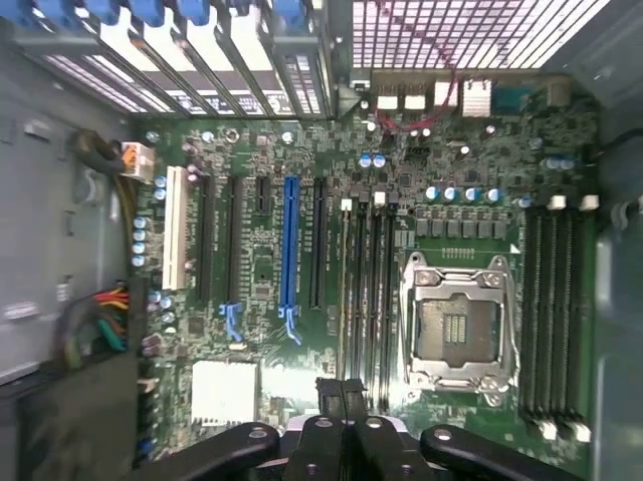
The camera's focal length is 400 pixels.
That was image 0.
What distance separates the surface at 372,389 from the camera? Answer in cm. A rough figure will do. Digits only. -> 27
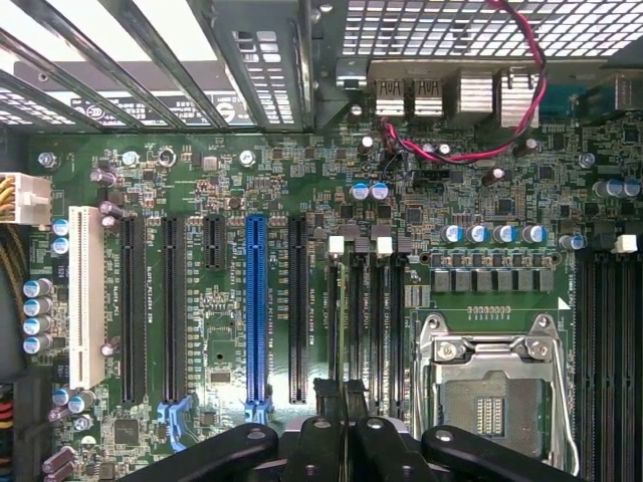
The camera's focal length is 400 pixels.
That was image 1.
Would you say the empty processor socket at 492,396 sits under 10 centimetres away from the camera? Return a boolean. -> false
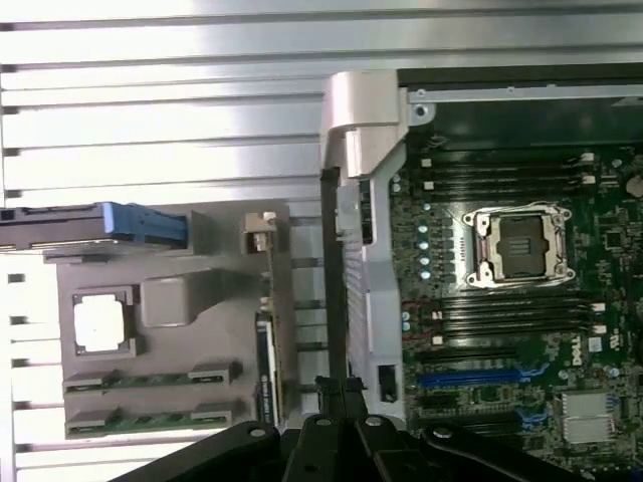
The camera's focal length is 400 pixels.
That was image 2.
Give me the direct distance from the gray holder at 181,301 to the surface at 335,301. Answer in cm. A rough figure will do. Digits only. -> 16
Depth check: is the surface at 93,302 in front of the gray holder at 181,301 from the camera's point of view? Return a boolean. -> false
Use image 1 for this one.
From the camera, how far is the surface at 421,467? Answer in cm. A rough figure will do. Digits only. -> 8
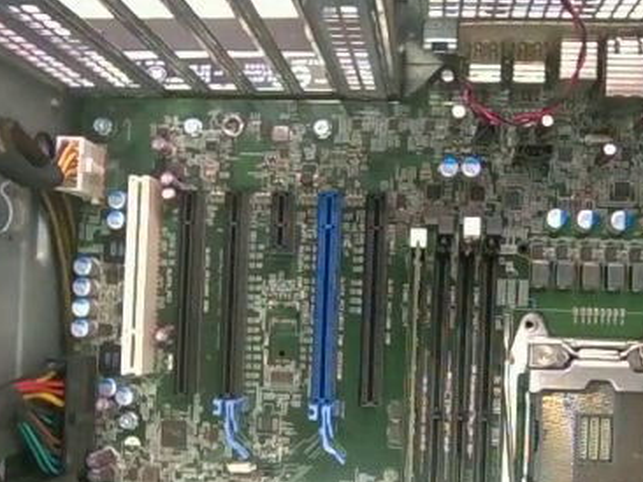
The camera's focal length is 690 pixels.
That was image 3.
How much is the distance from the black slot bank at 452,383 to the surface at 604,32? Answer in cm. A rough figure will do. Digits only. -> 15
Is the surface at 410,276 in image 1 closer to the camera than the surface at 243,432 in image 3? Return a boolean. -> true
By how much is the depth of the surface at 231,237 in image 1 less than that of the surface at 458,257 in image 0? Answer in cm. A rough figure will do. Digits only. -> 7
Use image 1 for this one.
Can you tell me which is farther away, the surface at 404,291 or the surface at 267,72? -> surface at 404,291
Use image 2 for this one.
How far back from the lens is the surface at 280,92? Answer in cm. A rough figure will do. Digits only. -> 38
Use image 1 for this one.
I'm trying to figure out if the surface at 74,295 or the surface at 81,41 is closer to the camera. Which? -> surface at 81,41
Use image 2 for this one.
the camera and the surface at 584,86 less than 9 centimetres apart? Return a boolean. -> false
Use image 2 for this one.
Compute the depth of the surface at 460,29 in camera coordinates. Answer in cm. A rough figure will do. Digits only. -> 39
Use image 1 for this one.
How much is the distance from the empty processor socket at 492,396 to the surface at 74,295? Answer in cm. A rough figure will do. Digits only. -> 21
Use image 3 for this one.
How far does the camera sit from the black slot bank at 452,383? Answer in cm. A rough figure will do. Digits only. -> 29
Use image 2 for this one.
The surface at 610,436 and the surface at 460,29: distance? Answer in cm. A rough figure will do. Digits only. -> 41
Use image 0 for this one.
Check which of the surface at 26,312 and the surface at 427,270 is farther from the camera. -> surface at 427,270
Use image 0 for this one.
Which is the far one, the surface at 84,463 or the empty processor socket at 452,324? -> empty processor socket at 452,324
